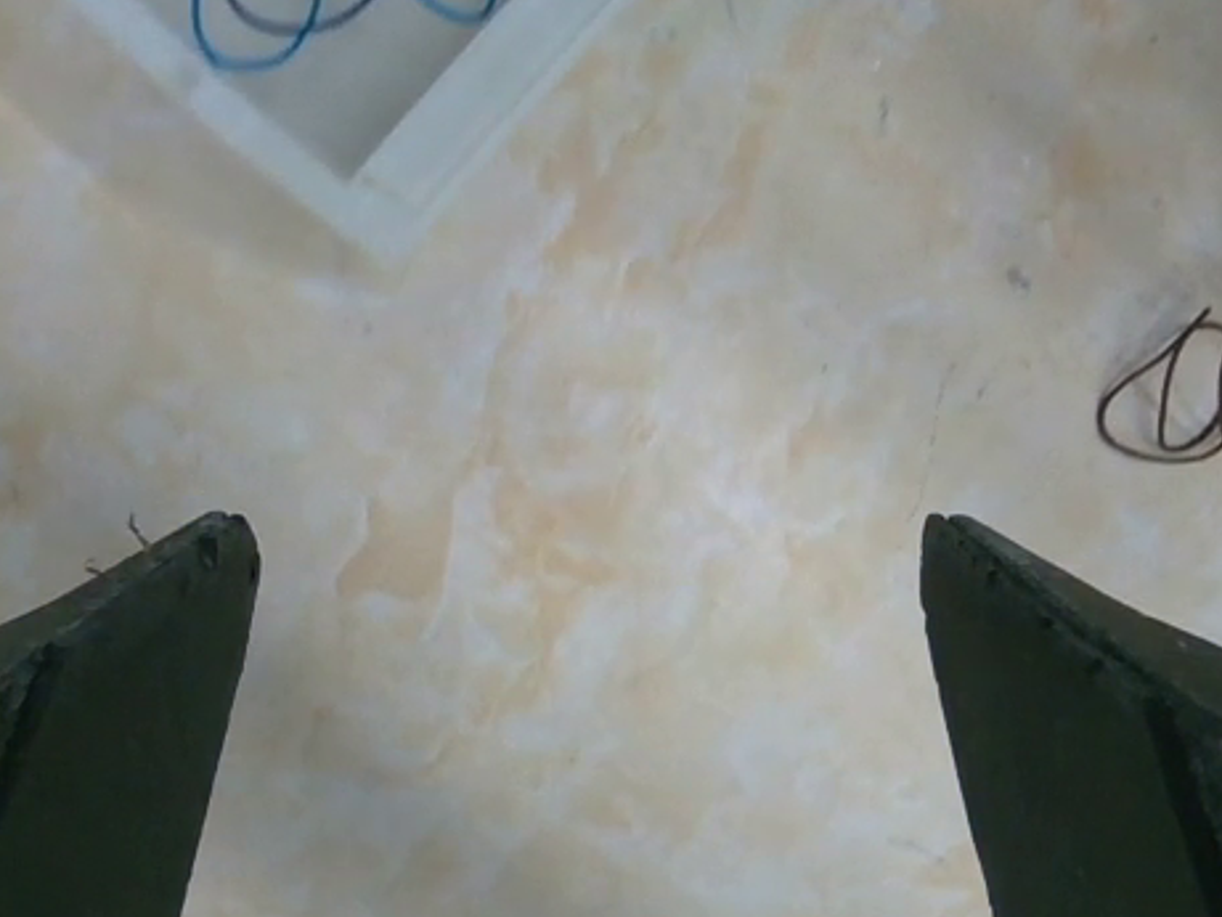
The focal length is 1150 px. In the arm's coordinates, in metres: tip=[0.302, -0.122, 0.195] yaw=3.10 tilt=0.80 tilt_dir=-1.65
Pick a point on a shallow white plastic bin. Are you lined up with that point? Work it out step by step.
Shallow white plastic bin: pixel (364, 86)
Going straight down, the gripper lands at: (558, 411)
Error right in the image ≈ -0.055 m
Error up in the image ≈ 0.091 m
Image right, in the arm's axes = (cos(yaw), sin(yaw)) = (cos(3.10), sin(3.10)) = (-0.999, 0.042)
Image up, in the arm's axes = (-sin(yaw), cos(yaw)) = (-0.042, -0.999)
Move = error right × image right + error up × image up = -0.055 × (-0.999, 0.042) + 0.091 × (-0.042, -0.999) = (0.051, -0.093) m
Target = tip + move = (0.302, -0.122) + (0.051, -0.093) = (0.353, -0.215) m
Length of the move = √(0.051² + (-0.093)²) = 0.106 m
Lined up (within 0.02 m)? 0.106 ≥ 0.02, so no
